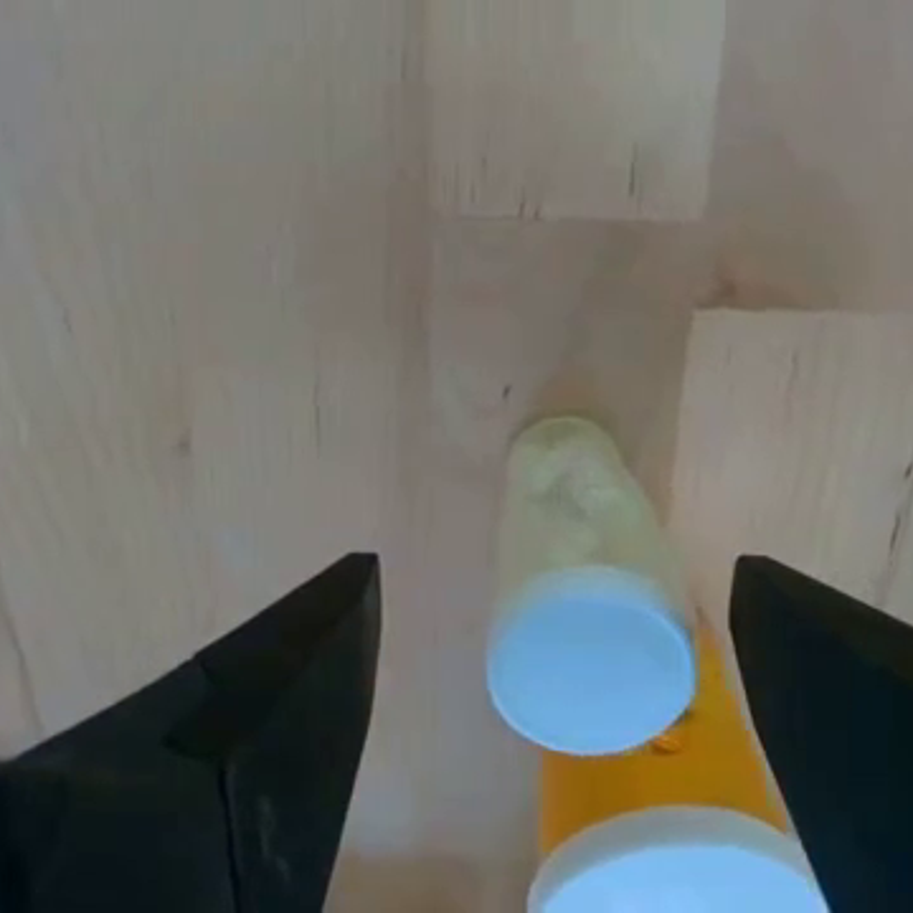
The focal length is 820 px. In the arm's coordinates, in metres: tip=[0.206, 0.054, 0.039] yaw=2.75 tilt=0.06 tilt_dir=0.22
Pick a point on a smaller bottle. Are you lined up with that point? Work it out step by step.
Smaller bottle: pixel (592, 658)
Where the gripper would land: (559, 585)
Gap right in the image ~ 0.004 m
Gap up in the image ~ -0.004 m
Image right, in the arm's axes = (cos(yaw), sin(yaw)) = (cos(2.75), sin(2.75)) = (-0.924, 0.382)
Image up, in the arm's axes = (-sin(yaw), cos(yaw)) = (-0.382, -0.924)
Move = gap right * image right + gap up * image up = 0.004 * (-0.924, 0.382) + (-0.004) * (-0.382, -0.924) = (-0.002, 0.005) m
New position = tip + move = (0.206, 0.054) + (-0.002, 0.005) = (0.204, 0.059) m
Length of the move = sqrt((-0.002)**2 + 0.005**2) = 0.005 m
Lined up (within 0.02 m)? 0.005 < 0.02, so yes
